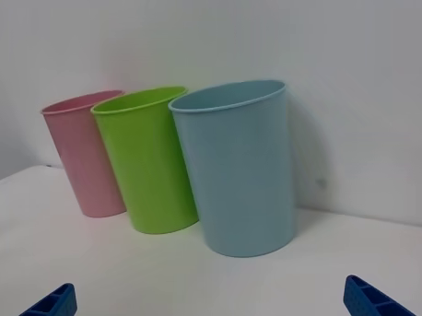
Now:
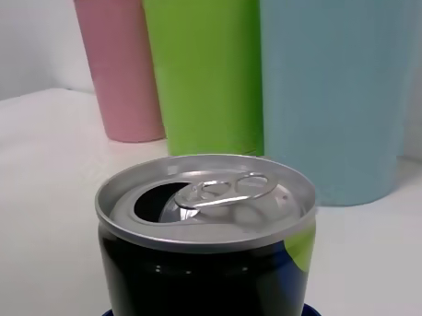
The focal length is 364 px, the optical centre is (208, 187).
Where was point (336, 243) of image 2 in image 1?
[244, 287]
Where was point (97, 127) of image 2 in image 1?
[74, 205]
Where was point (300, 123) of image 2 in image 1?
[213, 204]
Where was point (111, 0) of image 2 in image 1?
[73, 116]
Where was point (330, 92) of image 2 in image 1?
[227, 183]
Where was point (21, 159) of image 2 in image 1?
[15, 243]
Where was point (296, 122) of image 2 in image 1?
[210, 203]
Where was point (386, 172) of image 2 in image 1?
[281, 228]
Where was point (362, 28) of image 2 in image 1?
[236, 144]
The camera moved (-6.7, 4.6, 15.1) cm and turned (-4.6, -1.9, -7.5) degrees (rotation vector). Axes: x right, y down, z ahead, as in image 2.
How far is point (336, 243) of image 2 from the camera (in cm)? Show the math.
In image 1: (244, 287)
Lens distortion: small
Without the rotation = (244, 287) rotated by (4.6, 1.9, 7.5) degrees = (244, 261)
Disparity in x = 244 - 336 = -92 px
Pixels from centre = 244 - 208 = 36 px
Depth = (focal length · move right - pixels from centre · move ahead) / disparity = (364 · (-6.7) - 36 · 15.1) / (-92) = (-2438.8 - 543.6) / (-92) = -2982.4 / (-92) = 32.4 cm
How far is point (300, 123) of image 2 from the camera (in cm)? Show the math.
In image 1: (213, 204)
Lens distortion: small
Without the rotation = (213, 204) rotated by (4.6, 1.9, 7.5) degrees = (225, 176)
Disparity in x = 225 - 300 = -75 px
Pixels from centre = 225 - 208 = 17 px
Depth = (focal length · move right - pixels from centre · move ahead) / disparity = (364 · (-6.7) - 17 · 15.1) / (-75) = (-2438.8 - 256.7) / (-75) = -2695.5 / (-75) = 35.9 cm
